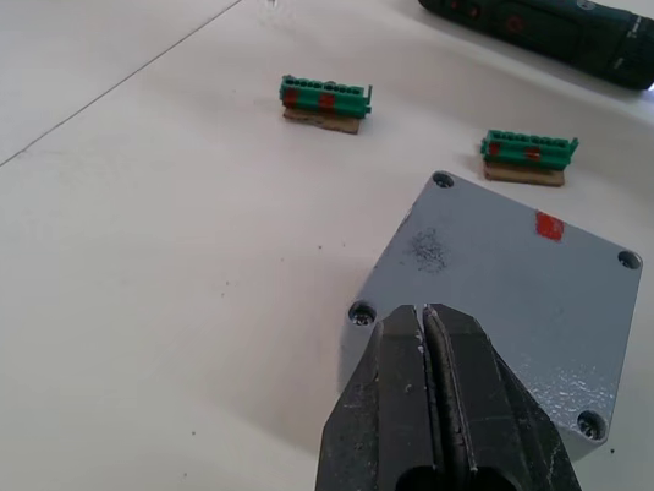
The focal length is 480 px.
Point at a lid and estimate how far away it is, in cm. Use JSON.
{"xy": [504, 292], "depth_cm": 14.2}
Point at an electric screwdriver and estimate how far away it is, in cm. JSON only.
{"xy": [553, 38], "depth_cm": 29.4}
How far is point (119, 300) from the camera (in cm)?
18.6
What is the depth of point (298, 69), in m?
0.284
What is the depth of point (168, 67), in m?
0.274
